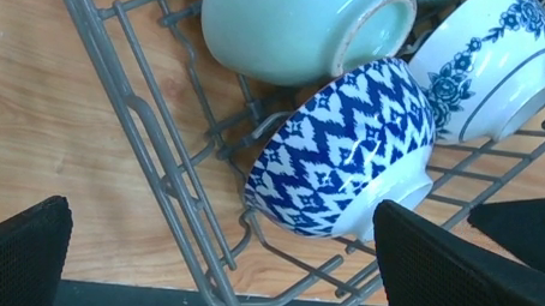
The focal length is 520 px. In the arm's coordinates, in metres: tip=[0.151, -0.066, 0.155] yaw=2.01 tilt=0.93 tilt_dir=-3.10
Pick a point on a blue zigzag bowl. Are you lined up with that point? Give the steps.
Blue zigzag bowl: at (343, 159)
Going straight down, the gripper lands at: (94, 163)
Error right in the picture ≈ 0.091 m
Error up in the picture ≈ 0.008 m
Picture right, in the arm's axes = (cos(yaw), sin(yaw)) = (cos(2.01), sin(2.01)) = (-0.425, 0.905)
Picture up, in the arm's axes = (-sin(yaw), cos(yaw)) = (-0.905, -0.425)
Move = error right × picture right + error up × picture up = 0.091 × (-0.425, 0.905) + 0.008 × (-0.905, -0.425) = (-0.046, 0.079) m
Goal = tip + move = (0.151, -0.066) + (-0.046, 0.079) = (0.105, 0.013) m
Distance to move = √((-0.046)² + 0.079²) = 0.091 m
Lined up (within 0.02 m)? 0.091 ≥ 0.02, so no
